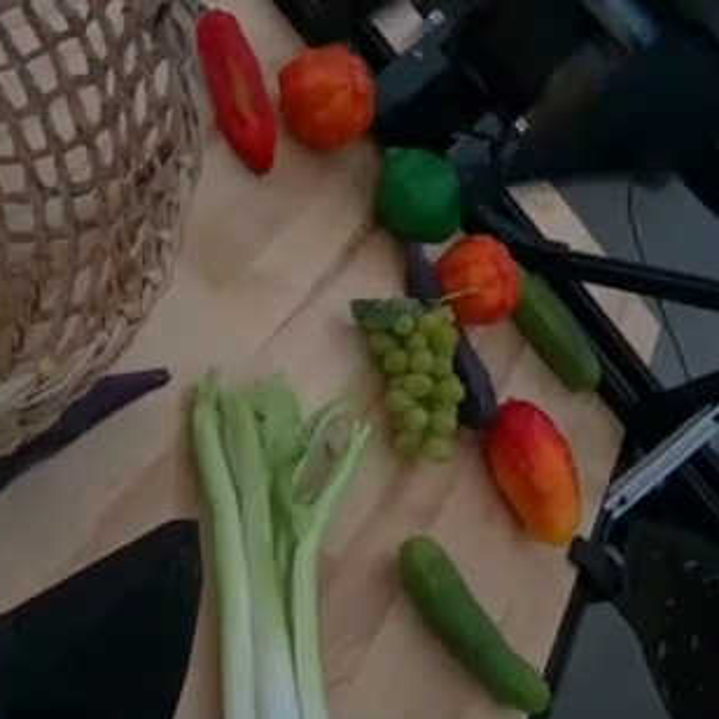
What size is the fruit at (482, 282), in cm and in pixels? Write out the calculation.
True span ≈ 7.5 cm
Edge pixels: (460, 240), (502, 318)
Span in the image = √((502 - 460)² + (318 - 240)²) = 89 px
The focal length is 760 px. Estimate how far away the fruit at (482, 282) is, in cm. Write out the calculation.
Distance from the camera = focal length × true span / span in the image = 760 × 7.5 / 89 = 64.0 cm
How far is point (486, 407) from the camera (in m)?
0.605
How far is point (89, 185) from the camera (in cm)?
38.9
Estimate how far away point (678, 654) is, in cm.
9.3
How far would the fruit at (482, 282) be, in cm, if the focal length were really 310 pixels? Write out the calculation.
Distance from the camera = focal length × true span / span in the image = 310 × 7.5 / 89 = 26.1 cm
